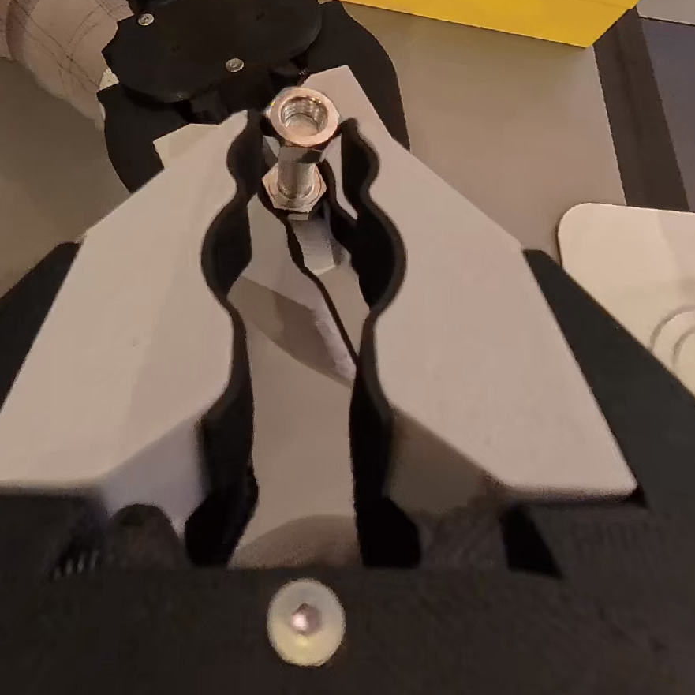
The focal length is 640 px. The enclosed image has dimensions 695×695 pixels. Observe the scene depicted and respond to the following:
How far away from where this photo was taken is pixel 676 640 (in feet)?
0.204

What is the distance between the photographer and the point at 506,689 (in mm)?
55

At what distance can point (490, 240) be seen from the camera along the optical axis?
97 millimetres

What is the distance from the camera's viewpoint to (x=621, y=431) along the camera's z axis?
76 mm

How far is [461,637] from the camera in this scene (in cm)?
5.7

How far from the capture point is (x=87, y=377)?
0.075 metres

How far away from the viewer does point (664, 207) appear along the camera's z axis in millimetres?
439

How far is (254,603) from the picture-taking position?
5.7 centimetres

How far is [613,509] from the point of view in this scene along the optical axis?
70mm
